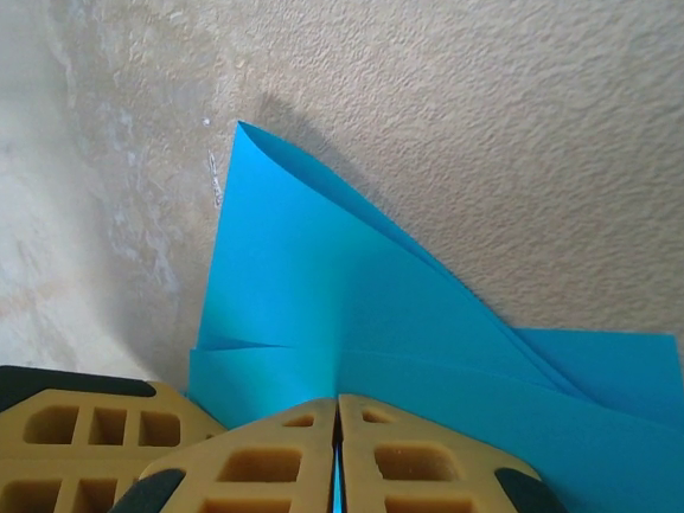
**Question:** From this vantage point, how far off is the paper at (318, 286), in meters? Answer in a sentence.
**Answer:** From where the picture was taken, the paper at (318, 286) is about 0.084 meters away.

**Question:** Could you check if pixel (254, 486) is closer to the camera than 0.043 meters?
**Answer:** No

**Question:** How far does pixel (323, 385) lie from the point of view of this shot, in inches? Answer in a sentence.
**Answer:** Along the camera's viewing axis, pixel (323, 385) is 3.7 inches out.

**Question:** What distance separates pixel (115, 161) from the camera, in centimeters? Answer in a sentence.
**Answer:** Pixel (115, 161) is at a depth of 12.9 centimeters.

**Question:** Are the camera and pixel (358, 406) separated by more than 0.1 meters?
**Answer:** No

